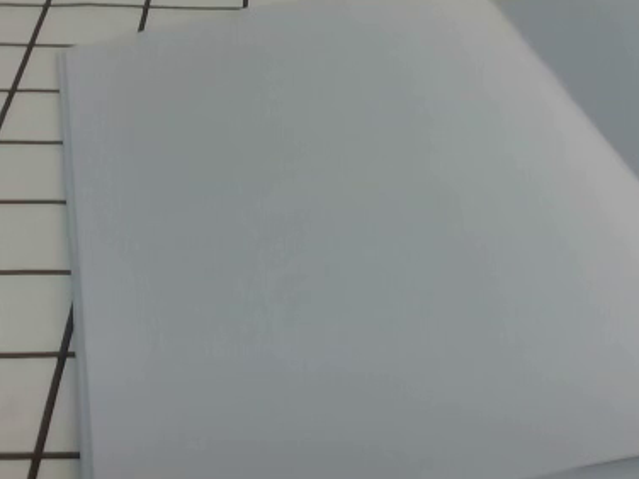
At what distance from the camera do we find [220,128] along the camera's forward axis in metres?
0.438

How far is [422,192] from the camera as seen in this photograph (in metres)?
0.402

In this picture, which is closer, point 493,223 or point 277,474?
point 277,474

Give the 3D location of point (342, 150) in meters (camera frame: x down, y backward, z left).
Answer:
(-0.037, -0.425, -0.010)

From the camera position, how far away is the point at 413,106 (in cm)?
45.1

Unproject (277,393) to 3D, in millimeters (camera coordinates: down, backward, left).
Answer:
(49, -323, 13)

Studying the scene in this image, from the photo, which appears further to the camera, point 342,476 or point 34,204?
point 34,204

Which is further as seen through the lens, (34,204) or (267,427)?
(34,204)

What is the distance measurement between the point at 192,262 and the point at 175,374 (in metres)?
0.055

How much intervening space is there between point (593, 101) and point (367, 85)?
0.330 feet

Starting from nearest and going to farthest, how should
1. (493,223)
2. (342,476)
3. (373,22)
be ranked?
(342,476)
(493,223)
(373,22)

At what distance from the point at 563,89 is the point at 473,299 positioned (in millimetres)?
151

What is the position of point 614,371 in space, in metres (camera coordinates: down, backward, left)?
(0.042, -0.328, -0.095)

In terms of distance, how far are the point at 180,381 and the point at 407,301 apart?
8.3 cm

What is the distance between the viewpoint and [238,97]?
17.98 inches

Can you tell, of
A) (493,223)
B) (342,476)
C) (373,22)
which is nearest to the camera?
(342,476)

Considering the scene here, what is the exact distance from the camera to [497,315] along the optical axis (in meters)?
0.349

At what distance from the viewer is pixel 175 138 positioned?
43.2 cm

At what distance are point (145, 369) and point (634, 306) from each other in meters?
0.166

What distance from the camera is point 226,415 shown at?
316mm

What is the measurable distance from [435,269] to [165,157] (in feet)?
0.414

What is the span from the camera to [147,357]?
336mm

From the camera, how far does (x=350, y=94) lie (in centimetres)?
45.8
